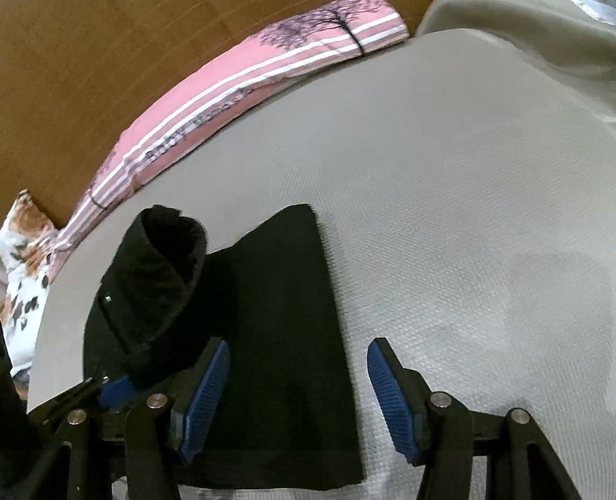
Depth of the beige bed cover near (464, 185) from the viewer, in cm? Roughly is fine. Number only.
20
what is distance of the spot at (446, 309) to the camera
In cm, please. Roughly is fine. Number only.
16
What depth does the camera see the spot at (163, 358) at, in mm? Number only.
177
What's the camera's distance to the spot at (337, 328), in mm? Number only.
178
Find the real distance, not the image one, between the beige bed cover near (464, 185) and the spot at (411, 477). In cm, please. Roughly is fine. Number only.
20
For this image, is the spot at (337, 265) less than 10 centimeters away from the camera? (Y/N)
N
